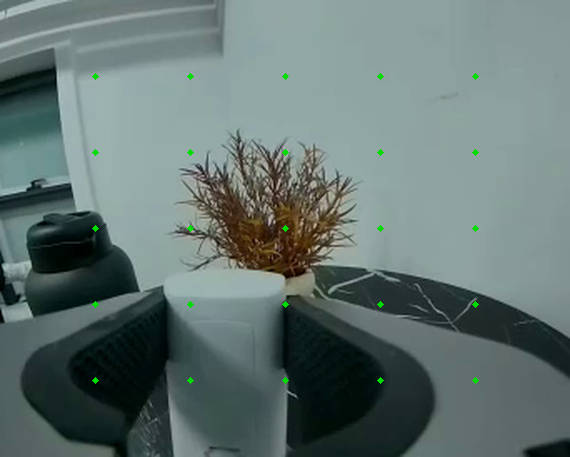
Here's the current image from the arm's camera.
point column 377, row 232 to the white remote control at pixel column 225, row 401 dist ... 532 millimeters
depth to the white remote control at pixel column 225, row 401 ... 93 millimeters
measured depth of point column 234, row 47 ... 1049 millimeters
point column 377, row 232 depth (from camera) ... 570 millimeters
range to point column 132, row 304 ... 77 millimeters
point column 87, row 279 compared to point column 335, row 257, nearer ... Point column 87, row 279
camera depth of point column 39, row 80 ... 999 millimeters
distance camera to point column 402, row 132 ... 430 millimeters
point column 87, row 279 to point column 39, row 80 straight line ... 1943 millimeters
